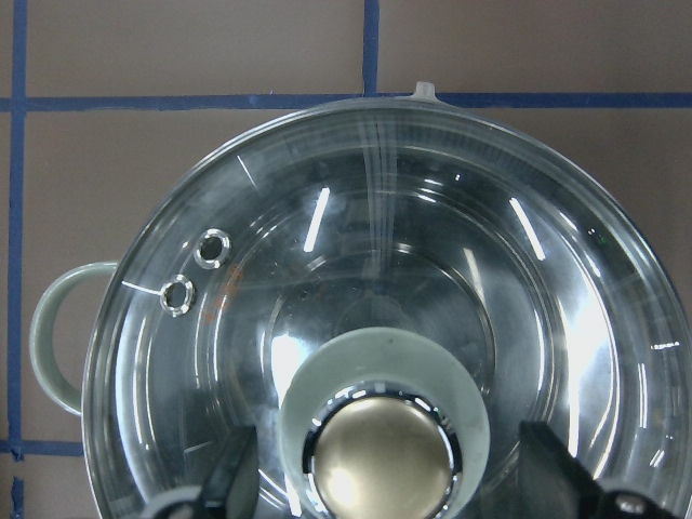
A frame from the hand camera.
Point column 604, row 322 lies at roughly 21.0 cm from the camera.
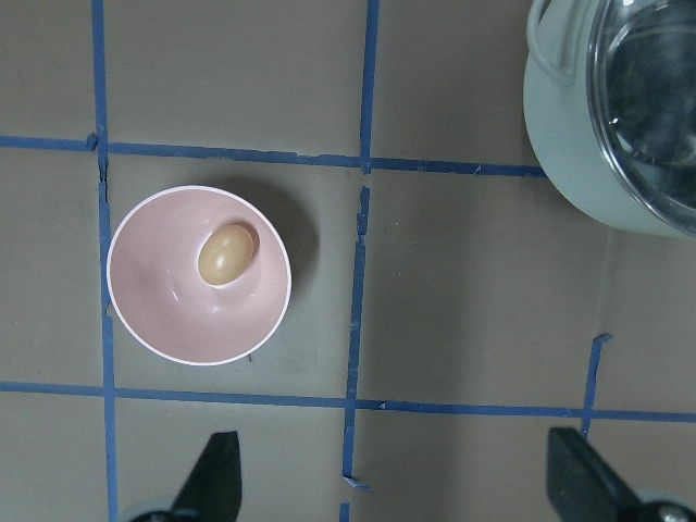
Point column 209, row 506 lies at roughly 11.7 cm from the camera.
